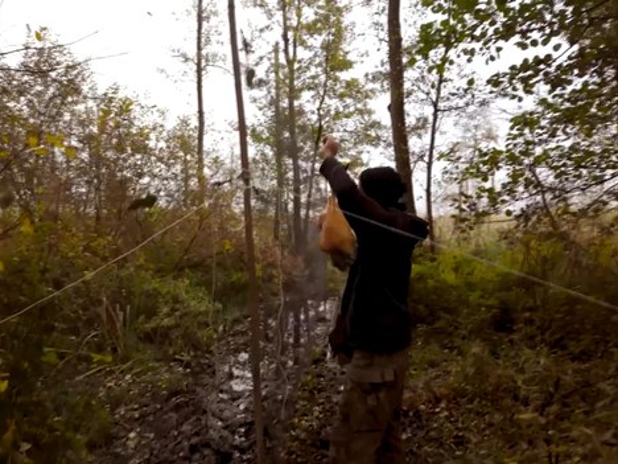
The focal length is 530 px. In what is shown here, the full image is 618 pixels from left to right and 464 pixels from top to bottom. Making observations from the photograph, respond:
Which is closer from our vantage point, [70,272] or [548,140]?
[548,140]

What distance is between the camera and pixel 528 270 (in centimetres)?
575

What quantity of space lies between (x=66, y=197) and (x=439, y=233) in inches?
260

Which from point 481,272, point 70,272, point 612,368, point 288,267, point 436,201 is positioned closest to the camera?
point 612,368

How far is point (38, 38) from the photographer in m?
2.43

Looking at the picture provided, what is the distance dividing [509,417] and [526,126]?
2.00 m

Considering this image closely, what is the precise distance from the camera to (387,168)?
303 cm

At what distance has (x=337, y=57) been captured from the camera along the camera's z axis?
11571 mm

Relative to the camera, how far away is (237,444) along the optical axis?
4103 millimetres

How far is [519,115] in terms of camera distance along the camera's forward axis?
3.79 m

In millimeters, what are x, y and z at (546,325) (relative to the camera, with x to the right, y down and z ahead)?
(2207, 876, 5131)

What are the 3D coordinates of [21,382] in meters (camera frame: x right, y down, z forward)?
(-1.46, 0.76, 2.63)

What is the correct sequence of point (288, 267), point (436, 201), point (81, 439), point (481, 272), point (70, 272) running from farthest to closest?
point (436, 201) > point (481, 272) > point (288, 267) > point (70, 272) > point (81, 439)

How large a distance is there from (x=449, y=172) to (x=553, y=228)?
3.78ft

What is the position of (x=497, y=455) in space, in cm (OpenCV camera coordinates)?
(113, 134, 328)

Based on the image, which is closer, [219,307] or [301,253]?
[301,253]

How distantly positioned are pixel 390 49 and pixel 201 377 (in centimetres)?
525

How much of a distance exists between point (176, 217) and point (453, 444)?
5.84 m

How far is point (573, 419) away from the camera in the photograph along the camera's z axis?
10.3ft

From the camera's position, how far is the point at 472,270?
684 centimetres

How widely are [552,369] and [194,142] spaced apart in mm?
9405

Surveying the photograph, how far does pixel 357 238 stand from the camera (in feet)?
9.59

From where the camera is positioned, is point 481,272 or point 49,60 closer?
point 49,60
